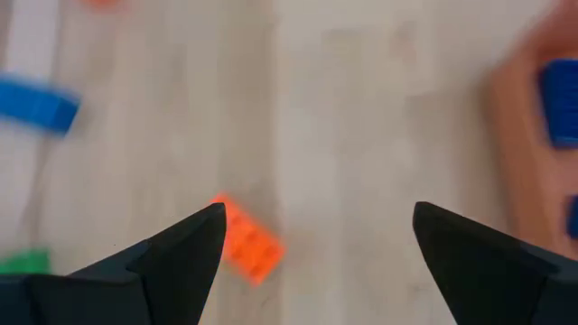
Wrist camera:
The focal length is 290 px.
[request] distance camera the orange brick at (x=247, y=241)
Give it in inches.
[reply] The camera is separated from the orange brick at (x=247, y=241) by 7.8 in.
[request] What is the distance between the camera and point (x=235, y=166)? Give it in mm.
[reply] Point (x=235, y=166) sits 228 mm from the camera.
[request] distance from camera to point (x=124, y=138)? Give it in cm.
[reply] From the lens, point (x=124, y=138) is about 23.3 cm away.
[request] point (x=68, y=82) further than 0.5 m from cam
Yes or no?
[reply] No.
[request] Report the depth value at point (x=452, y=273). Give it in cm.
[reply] Looking through the camera, point (x=452, y=273) is about 8.5 cm away.
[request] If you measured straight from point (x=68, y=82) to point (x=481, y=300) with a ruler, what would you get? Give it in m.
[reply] The estimated distance from point (x=481, y=300) to point (x=68, y=82) is 0.306 m.
